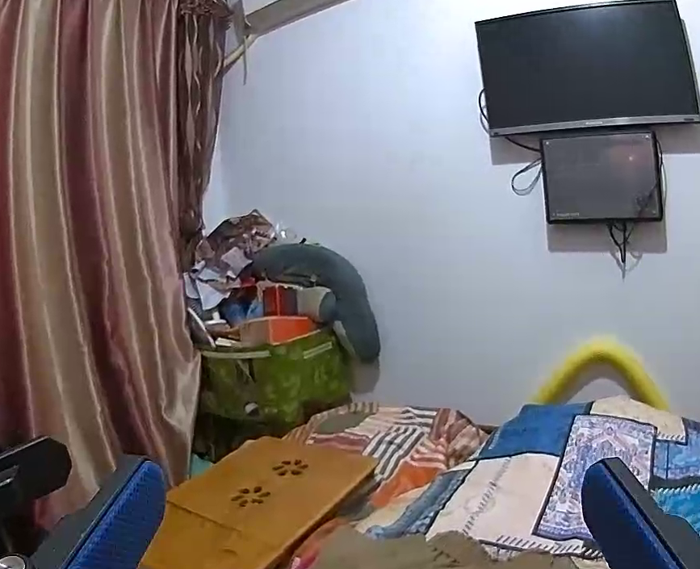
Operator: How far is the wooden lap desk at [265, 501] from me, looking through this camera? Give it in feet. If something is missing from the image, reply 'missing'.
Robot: 2.9 feet
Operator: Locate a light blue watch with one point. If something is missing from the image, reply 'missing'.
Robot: missing
